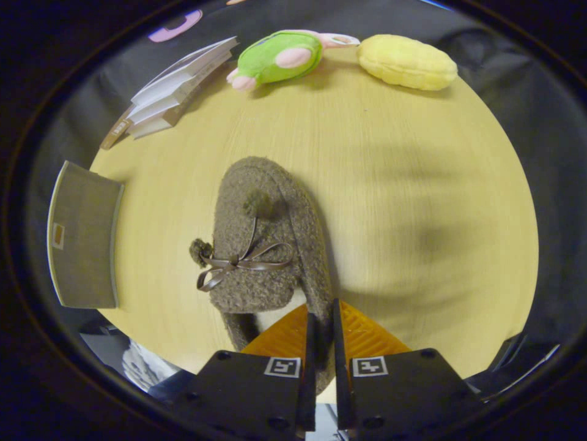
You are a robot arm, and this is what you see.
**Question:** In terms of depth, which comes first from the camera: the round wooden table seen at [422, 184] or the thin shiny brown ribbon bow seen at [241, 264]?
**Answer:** thin shiny brown ribbon bow

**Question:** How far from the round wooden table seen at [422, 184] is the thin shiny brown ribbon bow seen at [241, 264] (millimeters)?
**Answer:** 197

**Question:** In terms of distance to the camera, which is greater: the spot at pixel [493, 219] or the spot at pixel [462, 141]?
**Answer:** spot at pixel [462, 141]

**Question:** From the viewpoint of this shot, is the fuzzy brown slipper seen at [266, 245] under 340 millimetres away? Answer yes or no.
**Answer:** yes

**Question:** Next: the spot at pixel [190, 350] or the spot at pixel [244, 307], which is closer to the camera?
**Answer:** spot at pixel [244, 307]

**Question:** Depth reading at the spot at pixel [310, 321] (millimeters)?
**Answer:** 113

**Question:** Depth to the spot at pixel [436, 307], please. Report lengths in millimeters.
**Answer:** 144

